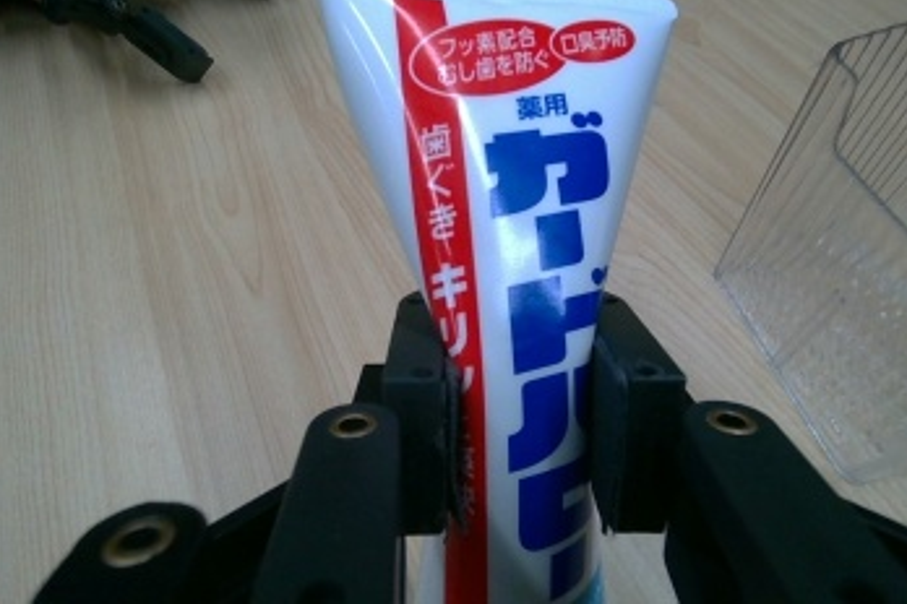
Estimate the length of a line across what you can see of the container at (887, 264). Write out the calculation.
True size: about 14.1 cm
Edge pixels: (865, 37), (865, 480)
Size in pixels = 480 - 37 = 443 px
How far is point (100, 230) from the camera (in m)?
0.26
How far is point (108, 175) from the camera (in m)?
0.28
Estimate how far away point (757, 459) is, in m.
0.06
